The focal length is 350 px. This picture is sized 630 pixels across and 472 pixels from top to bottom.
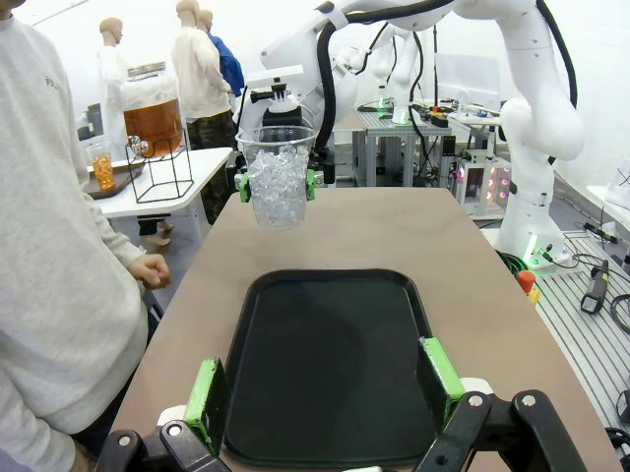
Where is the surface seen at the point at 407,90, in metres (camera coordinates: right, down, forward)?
(0.597, -1.143, 2.265)

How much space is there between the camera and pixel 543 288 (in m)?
0.729

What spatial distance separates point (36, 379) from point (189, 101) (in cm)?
210.1

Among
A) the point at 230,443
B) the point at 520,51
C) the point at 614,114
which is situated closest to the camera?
the point at 230,443

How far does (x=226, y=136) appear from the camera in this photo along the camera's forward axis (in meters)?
2.217

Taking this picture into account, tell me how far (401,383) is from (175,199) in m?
0.761

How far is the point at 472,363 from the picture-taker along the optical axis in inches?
16.75

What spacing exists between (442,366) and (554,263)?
2.750 ft

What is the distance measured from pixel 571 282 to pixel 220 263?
0.823 metres

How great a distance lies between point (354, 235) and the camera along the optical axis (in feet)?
2.358

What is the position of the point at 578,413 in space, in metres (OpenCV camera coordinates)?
(0.322, 0.200, 0.331)

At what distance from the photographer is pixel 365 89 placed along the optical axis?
3510 millimetres

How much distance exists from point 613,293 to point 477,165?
2.013m

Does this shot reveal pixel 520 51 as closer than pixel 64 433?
No

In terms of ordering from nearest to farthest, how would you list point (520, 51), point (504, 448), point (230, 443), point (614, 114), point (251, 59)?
point (504, 448)
point (230, 443)
point (520, 51)
point (614, 114)
point (251, 59)

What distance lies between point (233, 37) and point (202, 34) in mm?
1908

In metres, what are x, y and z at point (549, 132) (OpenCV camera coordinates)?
(0.462, -0.247, 0.589)

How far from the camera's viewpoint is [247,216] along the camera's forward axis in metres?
0.807

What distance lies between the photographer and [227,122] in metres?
2.189

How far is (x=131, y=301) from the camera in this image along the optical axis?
49.6cm

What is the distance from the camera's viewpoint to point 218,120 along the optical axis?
7.009 feet

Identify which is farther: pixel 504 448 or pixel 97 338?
pixel 97 338

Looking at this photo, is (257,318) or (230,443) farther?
(257,318)
